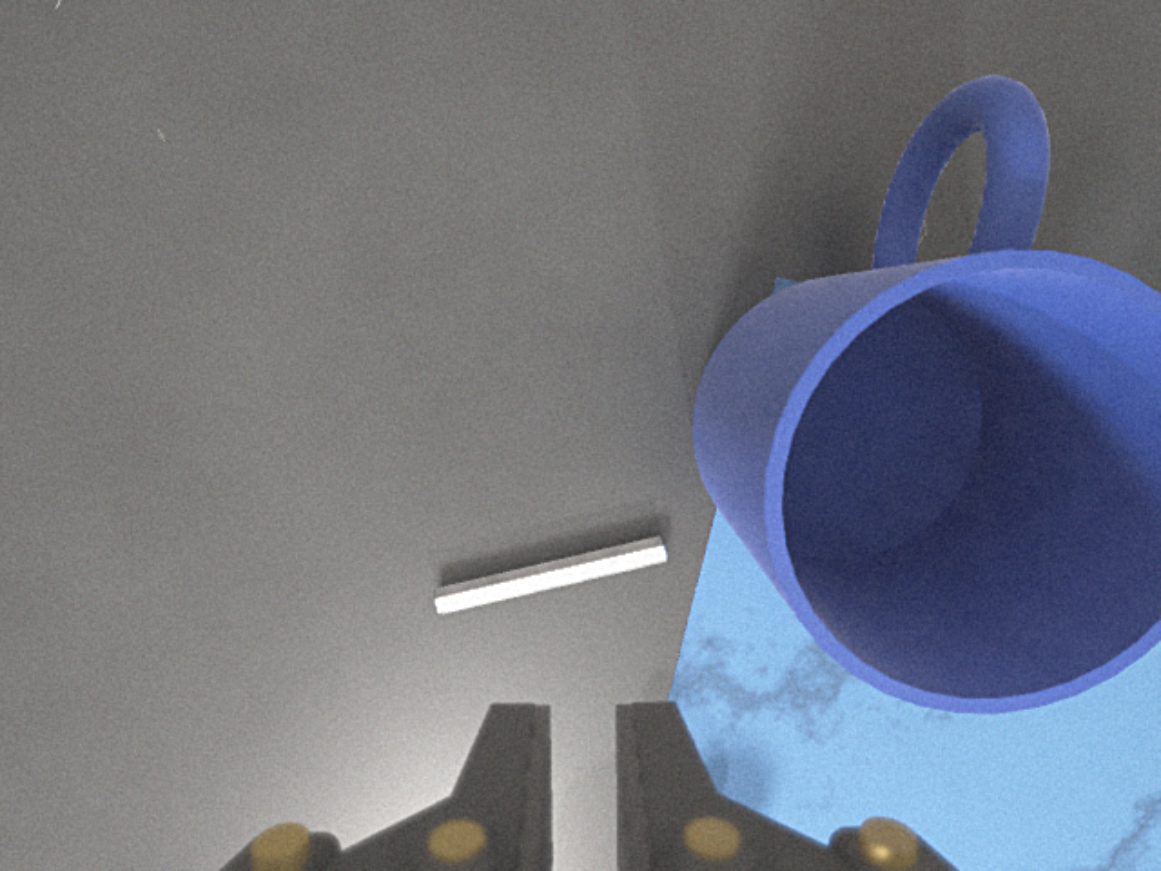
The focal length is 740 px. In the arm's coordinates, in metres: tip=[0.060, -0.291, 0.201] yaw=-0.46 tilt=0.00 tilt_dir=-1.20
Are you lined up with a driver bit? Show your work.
Driver bit: pixel (550, 574)
Going straight down, the gripper lands at: (579, 519)
Gap right in the picture ~ -0.008 m
Gap up in the picture ~ -0.014 m
Picture right, in the arm's axes = (cos(yaw), sin(yaw)) = (cos(-0.46), sin(-0.46)) = (0.896, -0.444)
Picture up, in the arm's axes = (-sin(yaw), cos(yaw)) = (0.444, 0.896)
Move = gap right * picture right + gap up * picture up = -0.008 * (0.896, -0.444) + (-0.014) * (0.444, 0.896) = (-0.013, -0.009) m
Target = tip + move = (0.060, -0.291) + (-0.013, -0.009) = (0.047, -0.300) m
Length of the move = sqrt((-0.013)**2 + (-0.009)**2) = 0.016 m
Lined up (within 0.02 m)? 0.016 < 0.02, so yes
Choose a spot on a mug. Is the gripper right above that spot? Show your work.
Mug: pixel (953, 441)
Going straight down, the gripper lands at: (579, 519)
Gap right in the picture ~ 0.104 m
Gap up in the picture ~ 0.022 m
Picture right, in the arm's axes = (cos(yaw), sin(yaw)) = (cos(-0.46), sin(-0.46)) = (0.896, -0.444)
Picture up, in the arm's axes = (-sin(yaw), cos(yaw)) = (0.444, 0.896)
Move = gap right * picture right + gap up * picture up = 0.104 * (0.896, -0.444) + 0.022 * (0.444, 0.896) = (0.103, -0.026) m
Target = tip + move = (0.060, -0.291) + (0.103, -0.026) = (0.163, -0.317) m
Length of the move = sqrt(0.103**2 + (-0.026)**2) = 0.106 m
Lined up (within 0.02 m)? 0.106 >= 0.02, so no
